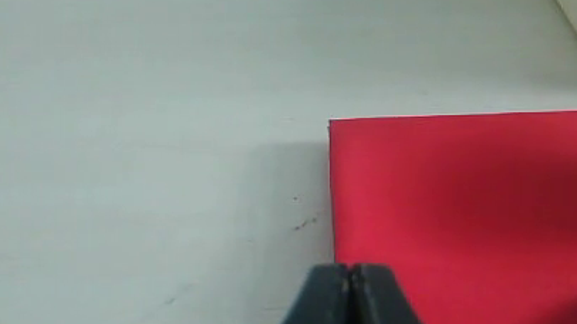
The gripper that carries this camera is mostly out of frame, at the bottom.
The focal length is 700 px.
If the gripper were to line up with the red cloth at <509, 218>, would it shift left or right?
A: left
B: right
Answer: B
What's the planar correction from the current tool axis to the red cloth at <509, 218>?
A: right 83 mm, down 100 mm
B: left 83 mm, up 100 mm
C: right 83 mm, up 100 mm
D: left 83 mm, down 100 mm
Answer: A
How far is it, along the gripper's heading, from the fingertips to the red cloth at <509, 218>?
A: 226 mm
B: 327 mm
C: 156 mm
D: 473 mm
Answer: A
